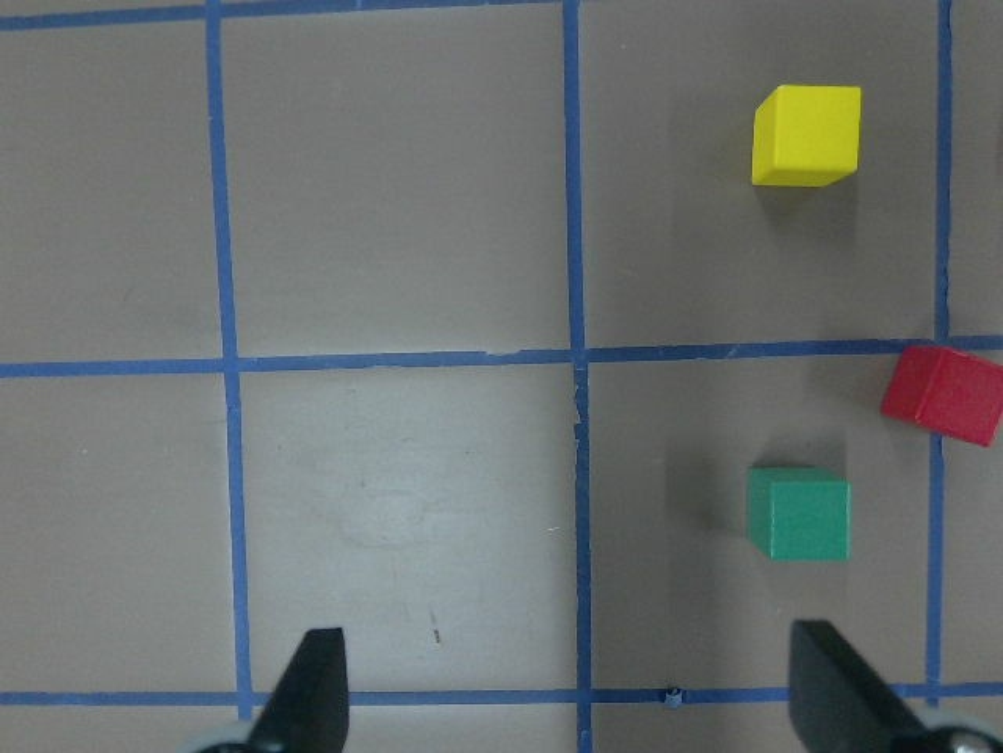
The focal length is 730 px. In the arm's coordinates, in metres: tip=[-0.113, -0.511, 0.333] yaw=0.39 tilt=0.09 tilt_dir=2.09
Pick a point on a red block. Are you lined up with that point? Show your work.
Red block: at (945, 391)
Spot straight below the gripper: (535, 453)
Error right in the picture ≈ 0.250 m
Error up in the picture ≈ 0.039 m
Picture right, in the arm's axes = (cos(yaw), sin(yaw)) = (cos(0.39), sin(0.39)) = (0.925, 0.380)
Picture up, in the arm's axes = (-sin(yaw), cos(yaw)) = (-0.380, 0.925)
Move = error right * picture right + error up * picture up = 0.250 * (0.925, 0.380) + 0.039 * (-0.380, 0.925) = (0.216, 0.131) m
New position = tip + move = (-0.113, -0.511) + (0.216, 0.131) = (0.103, -0.380) m
Distance to move = sqrt(0.216^2 + 0.131^2) = 0.253 m
Lined up (within 0.02 m)? 0.253 >= 0.02, so no
